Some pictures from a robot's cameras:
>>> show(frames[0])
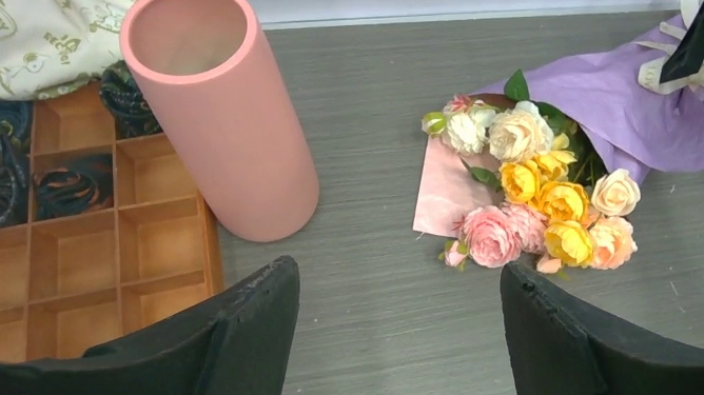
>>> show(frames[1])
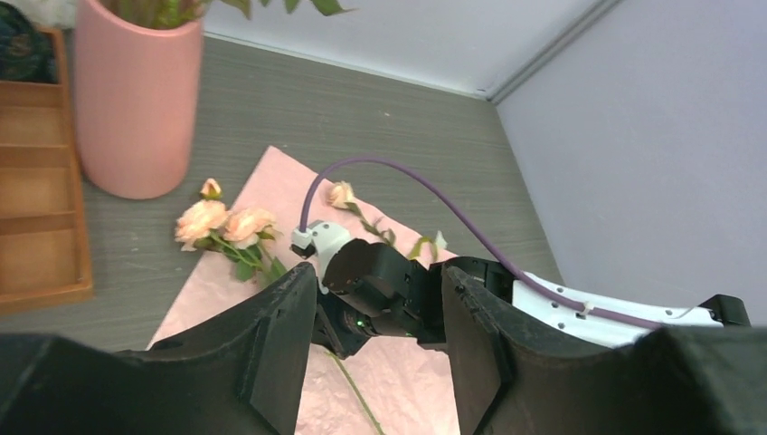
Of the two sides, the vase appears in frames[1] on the left.
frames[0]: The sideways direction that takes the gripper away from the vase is right.
